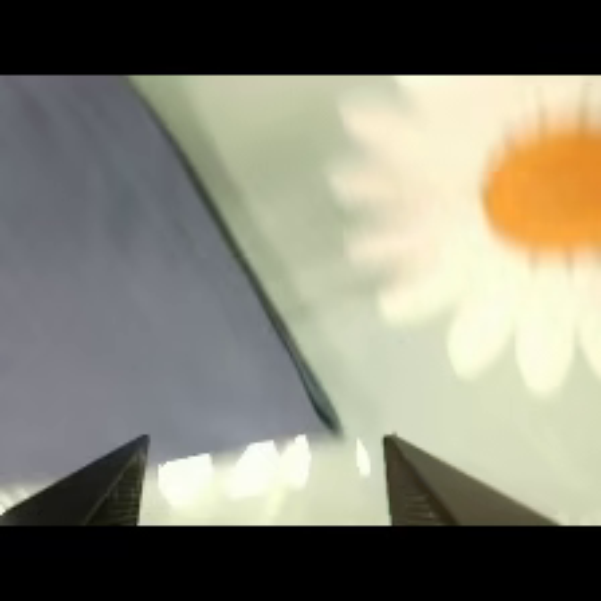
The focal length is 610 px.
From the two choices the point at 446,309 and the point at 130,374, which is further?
the point at 130,374

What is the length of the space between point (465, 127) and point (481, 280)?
4.5 cm

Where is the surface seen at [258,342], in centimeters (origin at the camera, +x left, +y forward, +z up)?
(0.1, 23.1, -0.3)

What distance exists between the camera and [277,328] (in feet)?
0.74

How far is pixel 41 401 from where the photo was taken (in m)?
0.30

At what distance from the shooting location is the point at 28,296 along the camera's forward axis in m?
0.27

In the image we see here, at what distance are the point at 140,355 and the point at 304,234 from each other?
0.320 feet

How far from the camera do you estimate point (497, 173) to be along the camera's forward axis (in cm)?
16.7

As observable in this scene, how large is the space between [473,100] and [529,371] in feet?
0.28

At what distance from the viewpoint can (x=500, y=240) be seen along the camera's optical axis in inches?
6.91

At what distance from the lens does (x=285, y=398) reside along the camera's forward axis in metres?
0.24

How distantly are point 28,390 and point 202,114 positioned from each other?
0.565 ft

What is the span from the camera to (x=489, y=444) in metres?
0.21

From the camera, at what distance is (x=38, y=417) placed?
12.16 inches

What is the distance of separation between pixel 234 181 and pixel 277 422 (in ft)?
0.33

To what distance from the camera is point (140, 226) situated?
226 mm

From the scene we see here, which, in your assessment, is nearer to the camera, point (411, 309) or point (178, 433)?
point (411, 309)

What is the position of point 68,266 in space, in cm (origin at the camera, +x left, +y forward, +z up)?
(7.8, 25.0, 2.7)

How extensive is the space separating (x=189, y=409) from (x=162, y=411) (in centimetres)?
1.5

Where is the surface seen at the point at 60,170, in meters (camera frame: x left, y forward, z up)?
(0.074, 0.228, 0.061)
